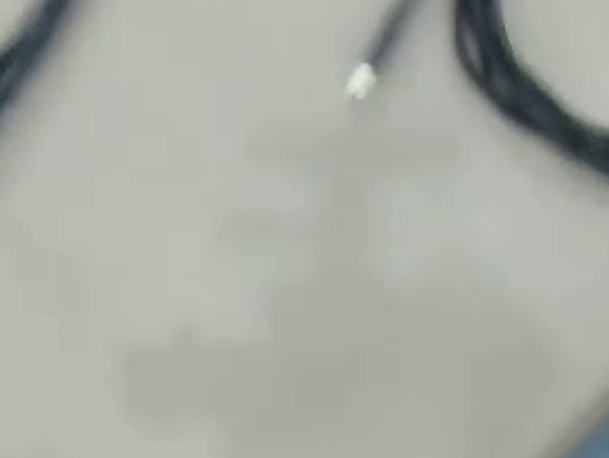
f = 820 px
- the surface at (x=459, y=84) distance to camera: 34.2 centimeters
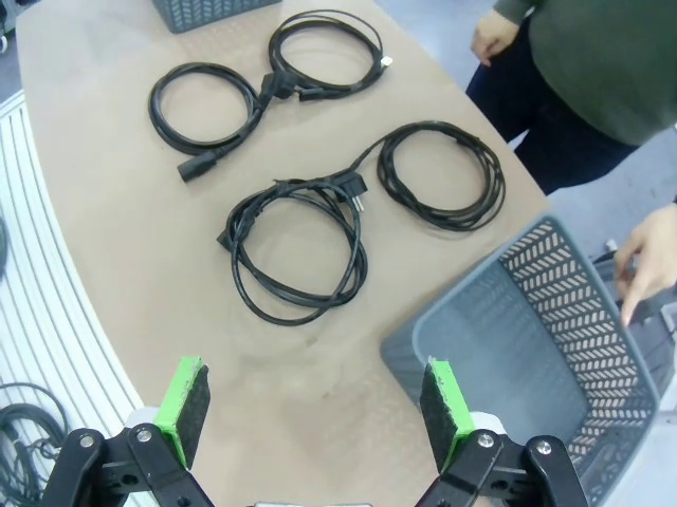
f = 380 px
- the surface at (x=224, y=336) distance to camera: 38.6 centimeters
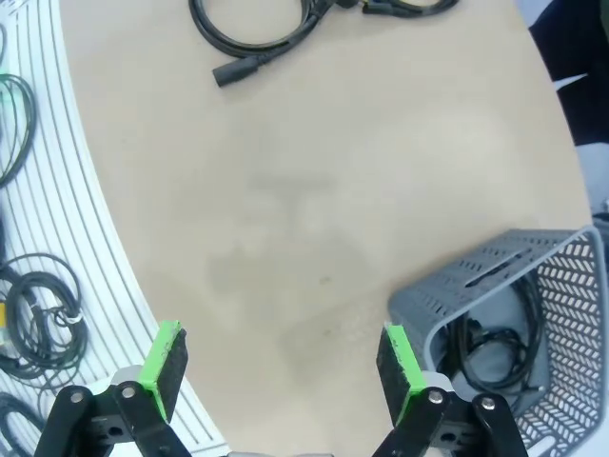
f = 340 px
- the surface at (x=278, y=311) distance to camera: 36.2 centimeters
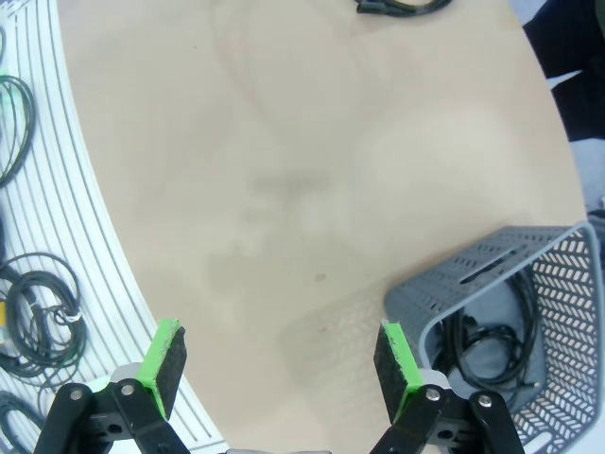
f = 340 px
- the surface at (x=326, y=71) distance to camera: 34.5 centimeters
